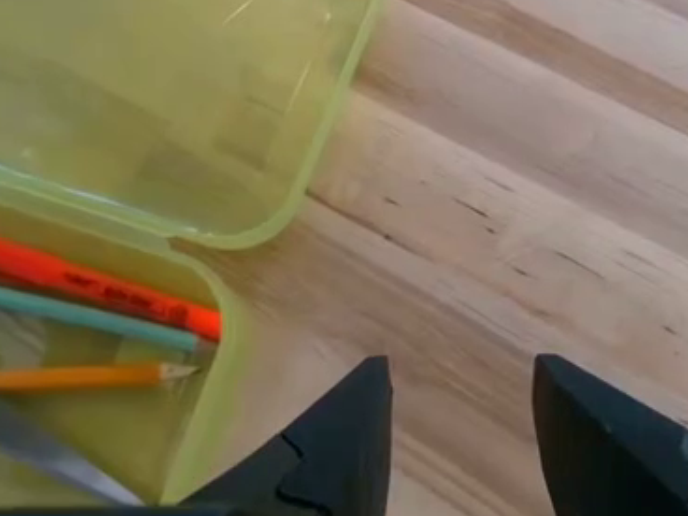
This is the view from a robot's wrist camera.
**Question:** Is the point at (559, 372) located more distant from the camera compared to the point at (601, 157)?
**Answer:** no

**Question:** What is the depth value of the point at (217, 45)?
**Answer:** 25.8 cm

**Question:** Which is at less depth: the red-orange marker at pixel (57, 283) or the point at (352, 410)?
**Answer:** the point at (352, 410)

**Question:** How far into the scene is the wooden pencil at pixel (75, 382), counting from the camera?
**Answer:** 23.7 cm

**Question:** How far does the point at (118, 339) lie from the point of view of this shot?
**Answer:** 24.0 cm

